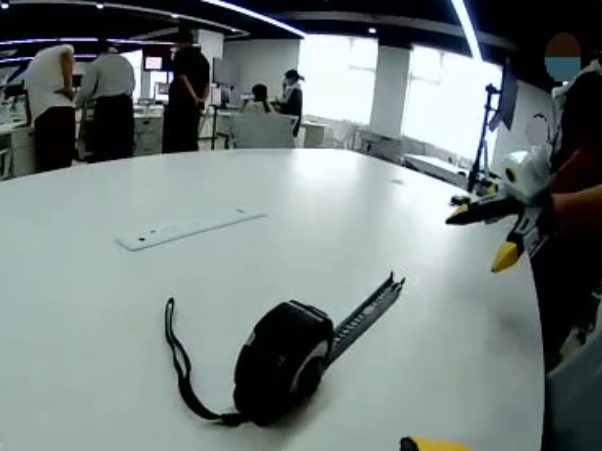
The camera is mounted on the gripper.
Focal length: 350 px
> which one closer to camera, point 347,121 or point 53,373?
point 53,373
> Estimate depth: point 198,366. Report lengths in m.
0.27 m
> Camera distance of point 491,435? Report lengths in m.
0.26 m
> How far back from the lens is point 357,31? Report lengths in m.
5.66 m
